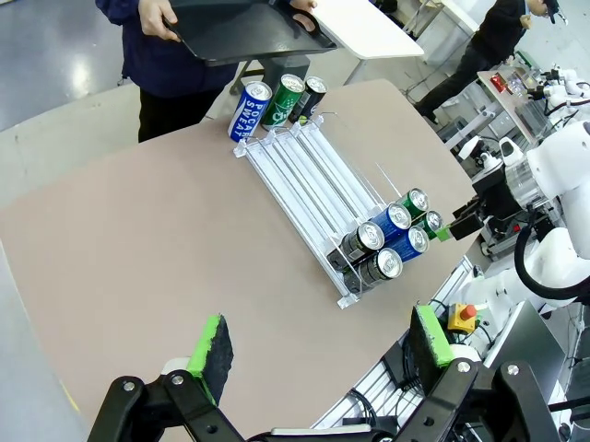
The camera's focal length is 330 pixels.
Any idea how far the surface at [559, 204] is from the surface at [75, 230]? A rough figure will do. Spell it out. two thousand five hundred two millimetres
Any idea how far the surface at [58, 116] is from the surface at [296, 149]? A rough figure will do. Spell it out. one thousand five hundred twelve millimetres
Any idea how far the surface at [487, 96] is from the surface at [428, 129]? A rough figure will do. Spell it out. two thousand eight hundred seventy-seven millimetres
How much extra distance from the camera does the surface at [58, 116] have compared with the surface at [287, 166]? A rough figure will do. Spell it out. seven hundred twenty-three millimetres
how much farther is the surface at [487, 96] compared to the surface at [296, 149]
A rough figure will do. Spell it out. two thousand three hundred fifty-eight millimetres
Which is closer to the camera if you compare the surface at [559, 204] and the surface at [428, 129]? the surface at [428, 129]
